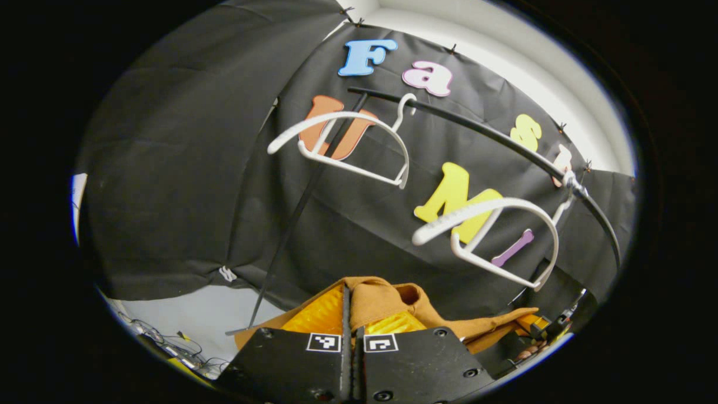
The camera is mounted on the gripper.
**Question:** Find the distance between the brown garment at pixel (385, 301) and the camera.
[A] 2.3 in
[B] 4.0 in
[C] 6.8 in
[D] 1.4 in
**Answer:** [B] 4.0 in

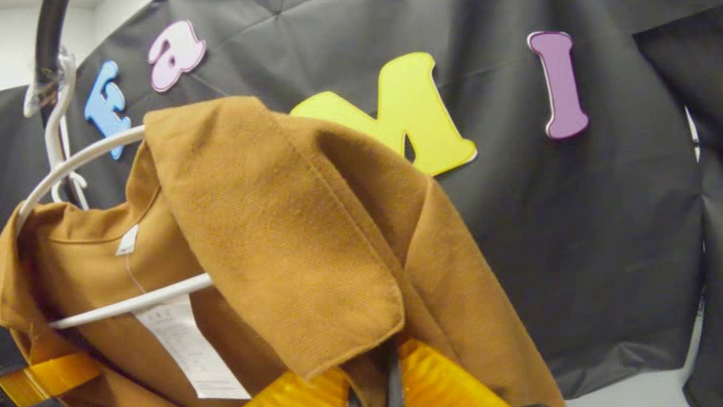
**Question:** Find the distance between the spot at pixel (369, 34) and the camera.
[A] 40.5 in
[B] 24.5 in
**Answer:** [B] 24.5 in

